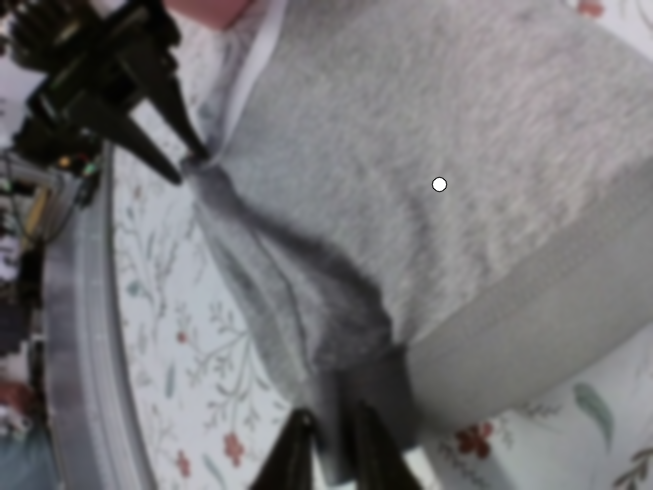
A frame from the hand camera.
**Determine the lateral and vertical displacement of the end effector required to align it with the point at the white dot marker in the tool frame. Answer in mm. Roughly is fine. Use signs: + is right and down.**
(+37, -57)

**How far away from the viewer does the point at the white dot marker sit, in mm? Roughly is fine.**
114

